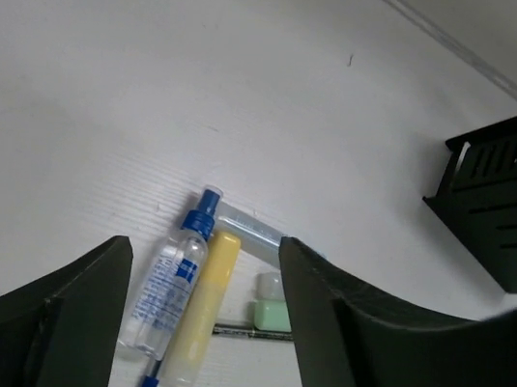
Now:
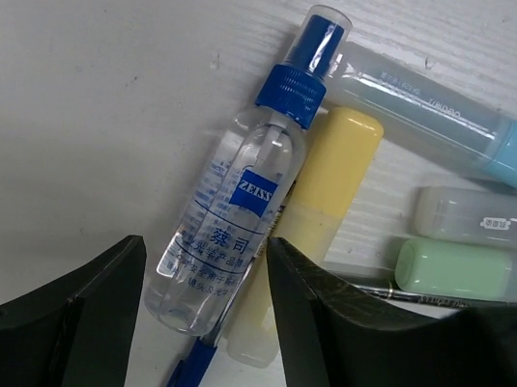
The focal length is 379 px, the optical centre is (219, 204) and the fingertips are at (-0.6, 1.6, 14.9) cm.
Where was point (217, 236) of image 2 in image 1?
[168, 293]
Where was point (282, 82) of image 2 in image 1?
[195, 218]
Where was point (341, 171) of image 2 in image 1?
[224, 262]
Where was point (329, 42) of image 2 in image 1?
[215, 200]
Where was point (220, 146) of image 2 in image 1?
[162, 251]
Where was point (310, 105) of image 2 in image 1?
[208, 229]
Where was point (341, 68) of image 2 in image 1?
[218, 213]
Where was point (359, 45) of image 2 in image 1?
[226, 203]
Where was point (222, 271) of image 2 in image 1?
[171, 314]
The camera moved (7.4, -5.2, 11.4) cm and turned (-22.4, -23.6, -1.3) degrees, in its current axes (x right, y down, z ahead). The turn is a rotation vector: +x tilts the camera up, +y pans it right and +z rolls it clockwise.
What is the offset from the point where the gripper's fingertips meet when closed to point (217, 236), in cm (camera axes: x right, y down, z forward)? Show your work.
Match in image 1: (168, 293)
Lens distortion: small
Corrected for the turn = (168, 293) rotated by (22.4, 23.6, 1.3) degrees = (329, 142)
Shift in x = 329 - 217 = 112 px
Pixels from centre = 329 - 219 = 110 px
Depth = (focal length * move right - pixels from centre * move ahead) / shift = (379 * 7.4 - 110 * 11.4) / 112 = (2804.6 - 1254) / 112 = 1550.6 / 112 = 13.8 cm
Right of the camera = (x - centre x) * depth / focal length = (217 - 219) * 13.8 / 379 = -0.1 cm
Down from the camera = (y - centre y) * depth / focal length = (236 - 204) * 13.8 / 379 = 1.2 cm
Offset = (right, down, depth) - fingertips = (-0.1, 1.2, 13.8) - (-0.6, 1.6, 14.9) = (0.5, -0.4, -1.1) cm
If I closed now, would that point be between the fingertips? maybe
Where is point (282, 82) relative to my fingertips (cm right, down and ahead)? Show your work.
Match in image 1: (195, 218)
Lens distortion: small
Corrected for the turn = (195, 218) rotated by (22.4, 23.6, 1.3) degrees = (365, 59)
Shift in x = 365 - 282 = 83 px
Pixels from centre = 365 - 219 = 146 px
Depth = (focal length * move right - pixels from centre * move ahead) / shift = (379 * 7.4 - 146 * 11.4) / 83 = (2804.6 - 1664.4) / 83 = 1140.2 / 83 = 13.7 cm
Right of the camera = (x - centre x) * depth / focal length = (282 - 219) * 13.7 / 379 = 2.3 cm
Down from the camera = (y - centre y) * depth / focal length = (82 - 204) * 13.7 / 379 = -4.4 cm
Offset = (right, down, depth) - fingertips = (2.3, -4.4, 13.7) - (-0.6, 1.6, 14.9) = (2.9, -6.0, -1.2) cm
If I closed now, would that point be between the fingertips? no
